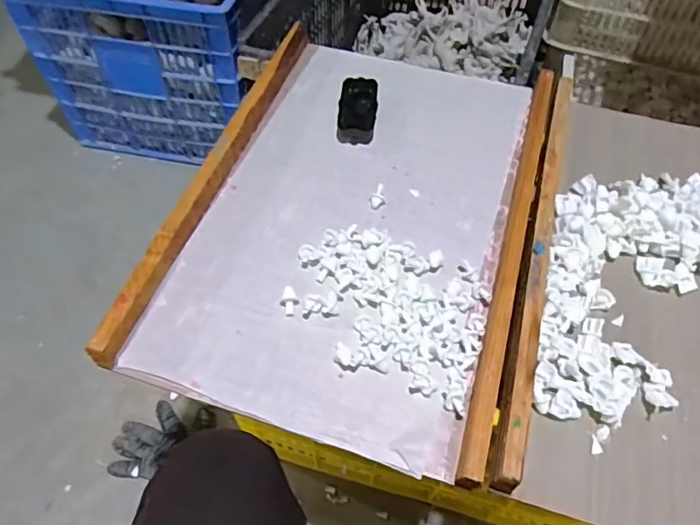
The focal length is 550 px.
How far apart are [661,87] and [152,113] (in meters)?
1.200

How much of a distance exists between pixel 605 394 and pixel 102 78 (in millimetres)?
1101

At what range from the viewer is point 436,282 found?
62.8 cm

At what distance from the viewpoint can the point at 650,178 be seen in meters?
0.716

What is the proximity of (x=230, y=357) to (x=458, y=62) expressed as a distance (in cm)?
83.7

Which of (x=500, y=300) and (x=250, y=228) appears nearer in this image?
(x=500, y=300)

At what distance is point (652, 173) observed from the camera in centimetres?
75.0

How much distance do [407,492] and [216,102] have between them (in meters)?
0.804

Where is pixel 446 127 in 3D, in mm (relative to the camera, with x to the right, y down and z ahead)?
(135, -189, 778)

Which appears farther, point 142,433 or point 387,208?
point 142,433

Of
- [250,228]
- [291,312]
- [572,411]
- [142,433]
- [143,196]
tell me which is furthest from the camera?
[143,196]

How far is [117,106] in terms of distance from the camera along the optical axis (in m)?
1.187

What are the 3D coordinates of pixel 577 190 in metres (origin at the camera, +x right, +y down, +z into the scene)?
(0.294, -0.093, 0.716)

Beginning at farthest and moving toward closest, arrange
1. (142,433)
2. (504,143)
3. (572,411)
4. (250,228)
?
(142,433) → (504,143) → (250,228) → (572,411)

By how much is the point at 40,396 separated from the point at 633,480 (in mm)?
921

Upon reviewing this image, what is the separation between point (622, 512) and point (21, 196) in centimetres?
126.6

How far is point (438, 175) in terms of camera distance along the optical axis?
2.406ft

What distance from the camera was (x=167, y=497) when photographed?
45.5 centimetres

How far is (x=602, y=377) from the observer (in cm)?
56.0

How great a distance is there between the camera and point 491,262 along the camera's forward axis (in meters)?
0.651

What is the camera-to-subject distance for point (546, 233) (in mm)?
629

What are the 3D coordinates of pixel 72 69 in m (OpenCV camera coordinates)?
(-0.566, -0.393, 1.128)

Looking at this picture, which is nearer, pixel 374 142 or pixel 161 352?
pixel 161 352
